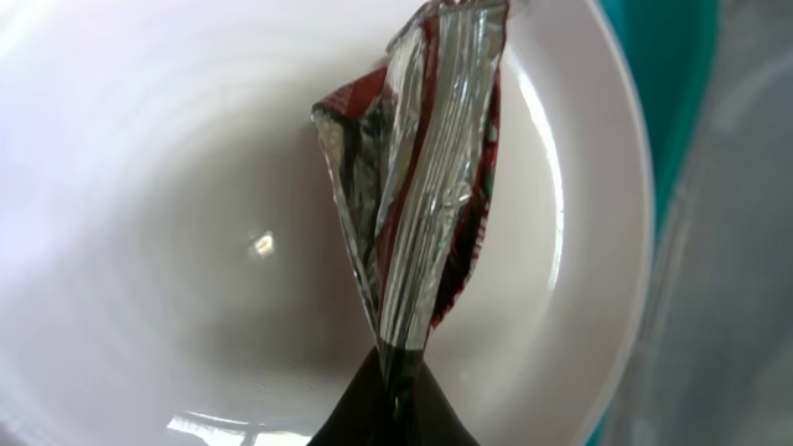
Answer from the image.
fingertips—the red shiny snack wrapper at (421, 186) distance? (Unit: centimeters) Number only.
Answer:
4.5
